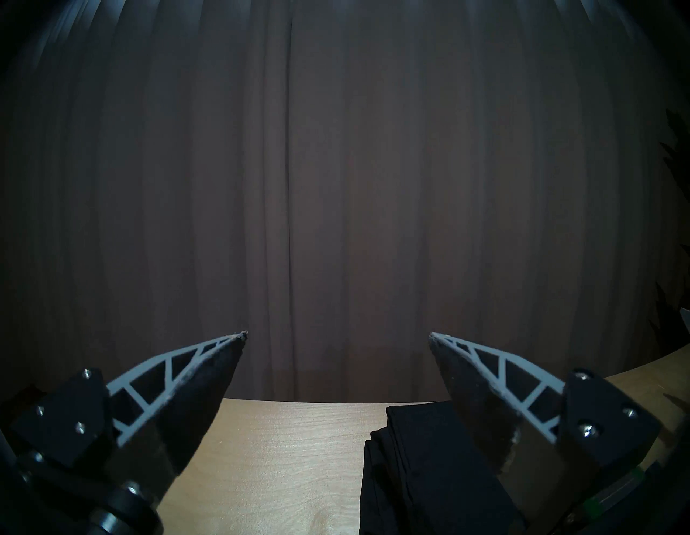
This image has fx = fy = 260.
(1) How far from the camera would you say pixel x=109, y=172 is?
Solution: Around 83.4cm
(2) How much is the distance from pixel x=338, y=85 to pixel x=109, y=172?
Solution: Around 89.0cm
(3) How far from pixel x=327, y=198 is pixel x=403, y=383?
Solution: Around 73.4cm
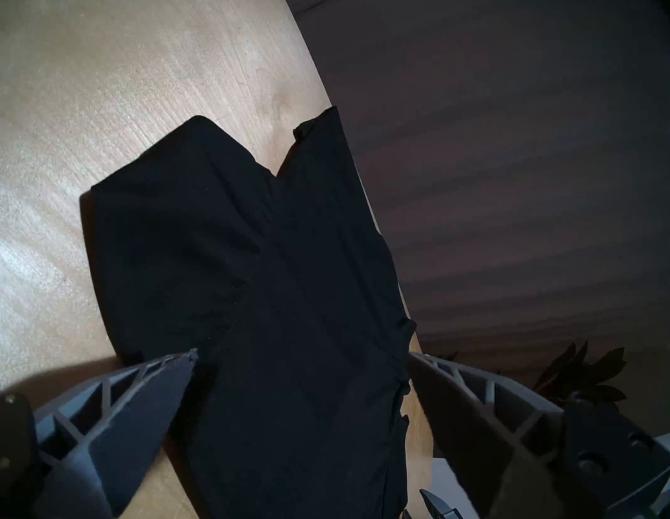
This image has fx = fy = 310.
(4) How far from the camera would you say pixel x=347, y=124 is?
Solution: Around 103.2cm
(5) How much is the distance from pixel x=365, y=115 to pixel x=170, y=55?
Solution: Around 90.7cm
(6) How far from pixel x=68, y=342 is pixel x=347, y=124?
Solution: Around 106.0cm
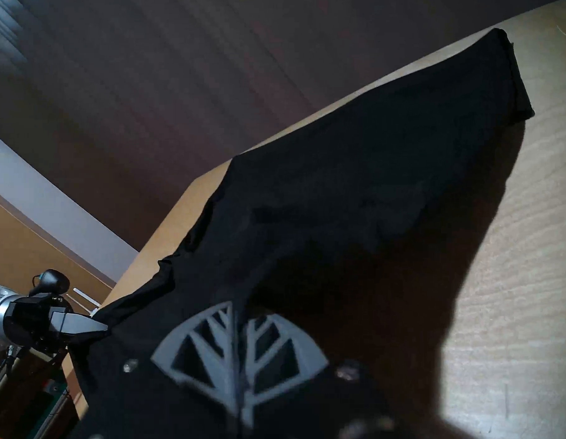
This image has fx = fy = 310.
(7) How far from the camera would you say pixel x=48, y=106 is?
Solution: Around 198.2cm
(8) How much is the distance from pixel x=100, y=68 to pixel x=390, y=226?
Solution: Around 186.0cm
(9) How far from pixel x=199, y=232 is pixel x=48, y=106?
Solution: Around 238.0cm
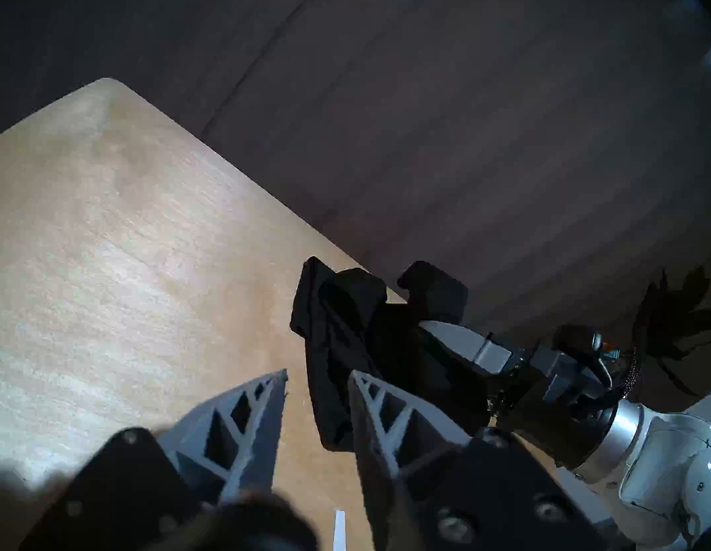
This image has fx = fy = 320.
(10) How far from the camera would you say pixel x=58, y=232 is?
Solution: Around 18.1cm
(11) How much is the distance from pixel x=510, y=352 to pixel x=439, y=301?
Solution: Around 8.5cm
(12) How far from pixel x=98, y=503 is pixel x=614, y=233?
Solution: Around 153.2cm
